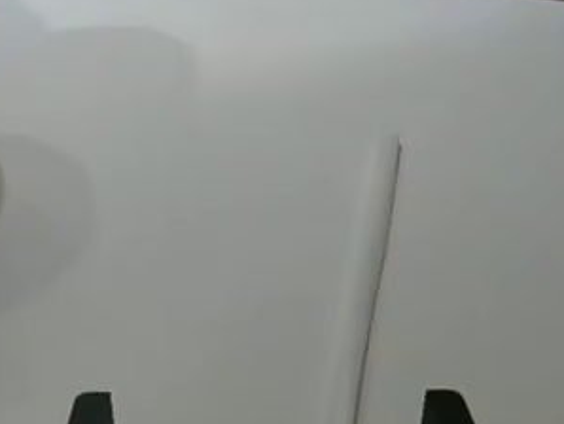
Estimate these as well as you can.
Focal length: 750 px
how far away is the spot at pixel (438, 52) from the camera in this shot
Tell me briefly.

0.374 m from the camera.

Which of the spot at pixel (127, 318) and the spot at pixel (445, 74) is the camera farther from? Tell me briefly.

The spot at pixel (445, 74) is further away.

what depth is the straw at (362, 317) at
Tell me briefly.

I'd say 0.258 m.

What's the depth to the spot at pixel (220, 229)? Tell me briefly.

Close to 0.278 m.

